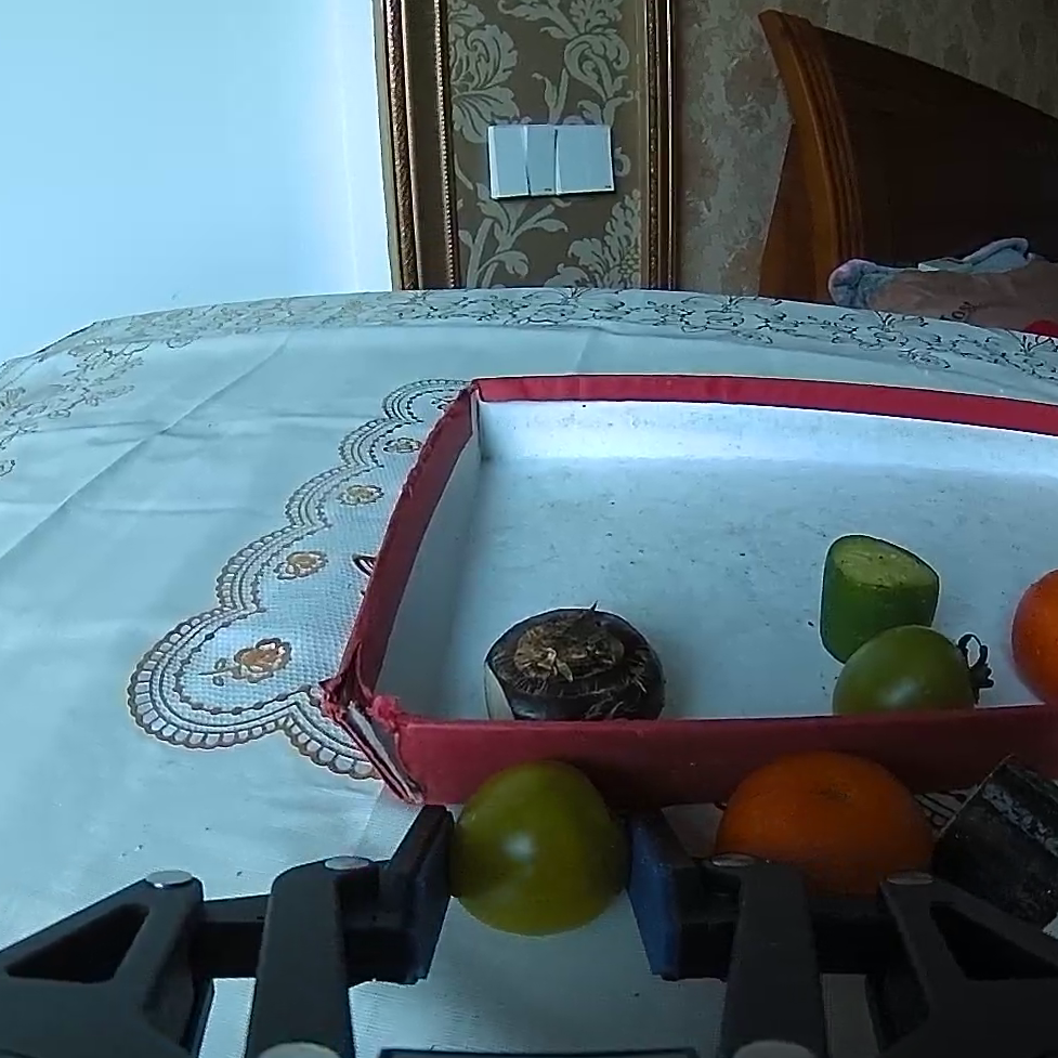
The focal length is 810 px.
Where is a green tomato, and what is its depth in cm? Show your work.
Pixel: (537, 850)
Endpoints: (516, 767), (552, 932)
Apparent size = sqrt((552 - 516)**2 + (932 - 767)**2) = 169 px
Actual size ~ 3.0 cm
Distance from the camera = focal length * actual size / apparent size = 810 * 3.0 / 169 = 14.4 cm
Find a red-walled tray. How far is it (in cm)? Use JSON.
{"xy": [682, 504], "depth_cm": 29.4}
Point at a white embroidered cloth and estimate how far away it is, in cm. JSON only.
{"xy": [26, 665], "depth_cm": 22.7}
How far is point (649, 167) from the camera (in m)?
0.937
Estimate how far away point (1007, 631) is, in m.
0.227
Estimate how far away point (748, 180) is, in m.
1.091
